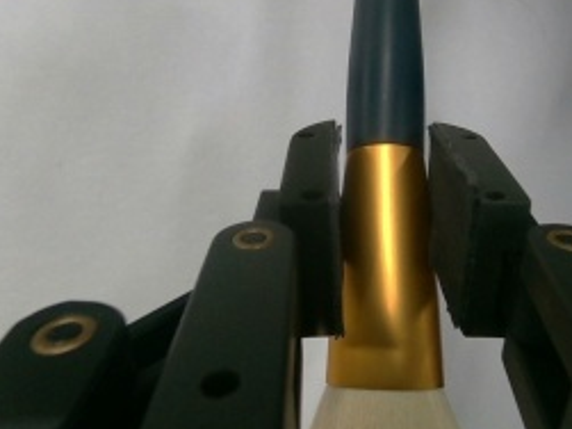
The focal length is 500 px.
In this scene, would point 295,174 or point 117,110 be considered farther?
point 117,110

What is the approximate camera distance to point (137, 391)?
0.225 feet

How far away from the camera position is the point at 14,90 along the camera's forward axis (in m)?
0.192

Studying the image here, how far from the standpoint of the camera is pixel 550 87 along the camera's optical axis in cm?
17.9

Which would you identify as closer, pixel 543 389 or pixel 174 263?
pixel 543 389

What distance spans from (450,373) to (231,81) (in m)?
0.129

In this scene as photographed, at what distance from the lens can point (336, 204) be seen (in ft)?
0.266

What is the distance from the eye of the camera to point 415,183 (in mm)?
90

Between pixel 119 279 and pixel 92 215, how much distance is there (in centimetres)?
2.4

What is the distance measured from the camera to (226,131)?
0.599ft

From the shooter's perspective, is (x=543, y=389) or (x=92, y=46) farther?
(x=92, y=46)

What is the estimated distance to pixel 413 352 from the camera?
0.083 meters

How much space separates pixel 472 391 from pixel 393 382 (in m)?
0.089

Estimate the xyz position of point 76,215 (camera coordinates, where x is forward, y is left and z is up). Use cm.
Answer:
(17.8, 7.0, 0.0)

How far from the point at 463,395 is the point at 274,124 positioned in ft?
0.374

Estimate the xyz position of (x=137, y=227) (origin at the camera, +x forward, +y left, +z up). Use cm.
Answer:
(17.6, 4.9, -0.4)

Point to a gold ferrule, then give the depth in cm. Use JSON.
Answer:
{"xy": [390, 258], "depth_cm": 8.6}

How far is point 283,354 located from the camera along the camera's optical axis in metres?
0.056
